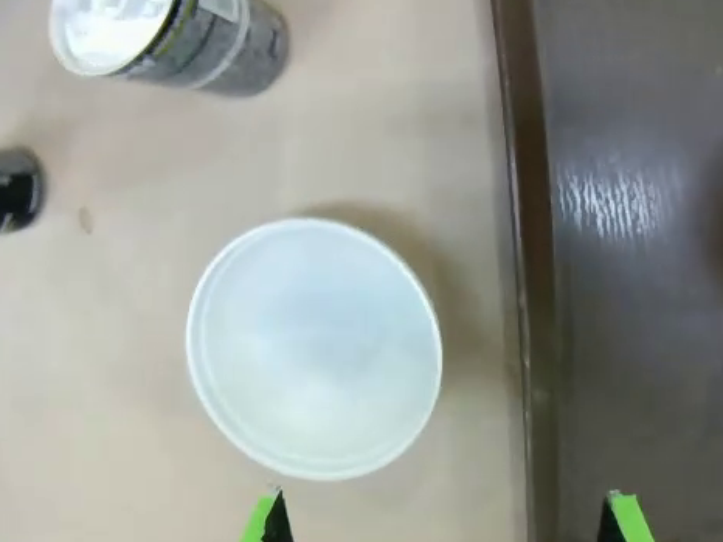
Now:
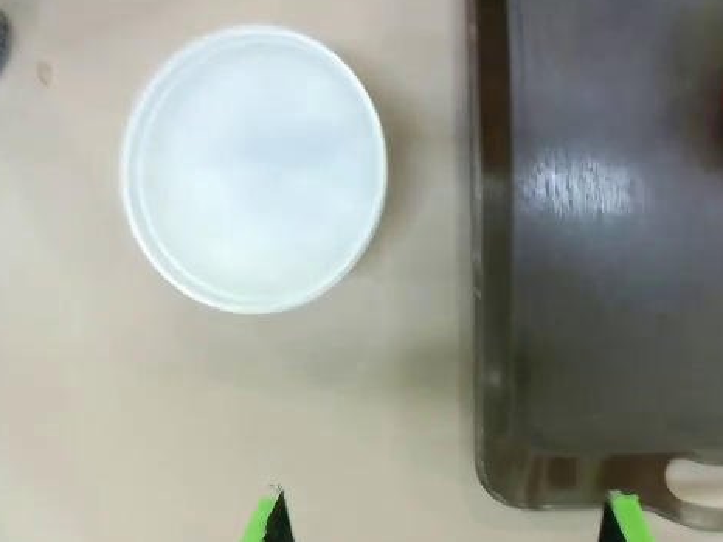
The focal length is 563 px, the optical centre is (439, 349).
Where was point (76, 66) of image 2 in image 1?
[117, 214]
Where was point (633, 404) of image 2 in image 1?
[669, 512]
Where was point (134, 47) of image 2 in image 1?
[174, 199]
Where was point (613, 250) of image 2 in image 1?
[651, 385]
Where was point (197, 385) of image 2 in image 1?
hidden
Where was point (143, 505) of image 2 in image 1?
out of view
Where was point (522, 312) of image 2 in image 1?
[568, 445]
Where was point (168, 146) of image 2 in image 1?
[226, 315]
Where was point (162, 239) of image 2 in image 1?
[232, 406]
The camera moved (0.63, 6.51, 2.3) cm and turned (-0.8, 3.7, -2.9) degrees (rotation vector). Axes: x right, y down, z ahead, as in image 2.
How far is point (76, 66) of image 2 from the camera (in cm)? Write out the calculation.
Match in image 1: (117, 214)
Lens distortion: too large to triangulate
Depth by eye ≈ 22.8 cm
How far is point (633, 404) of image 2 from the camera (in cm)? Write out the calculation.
Match in image 1: (669, 512)
Lens distortion: too large to triangulate
Depth by eye ≈ 27.5 cm
